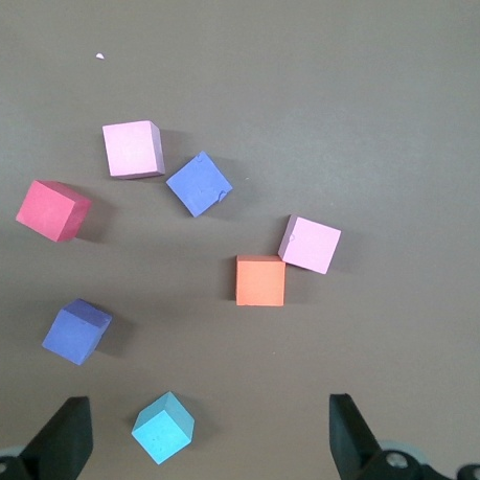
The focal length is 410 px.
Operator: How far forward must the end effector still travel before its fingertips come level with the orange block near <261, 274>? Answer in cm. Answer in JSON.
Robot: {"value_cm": 36}
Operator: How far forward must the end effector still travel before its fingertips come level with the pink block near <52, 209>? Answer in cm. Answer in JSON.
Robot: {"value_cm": 36}
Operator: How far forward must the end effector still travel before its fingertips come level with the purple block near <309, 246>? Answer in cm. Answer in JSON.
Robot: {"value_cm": 36}
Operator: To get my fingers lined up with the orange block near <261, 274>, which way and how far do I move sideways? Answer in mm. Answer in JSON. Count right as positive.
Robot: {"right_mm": 45}
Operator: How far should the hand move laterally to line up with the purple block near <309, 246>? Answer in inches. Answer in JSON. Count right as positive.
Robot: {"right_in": 4}
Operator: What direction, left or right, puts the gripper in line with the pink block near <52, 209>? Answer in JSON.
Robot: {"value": "left"}
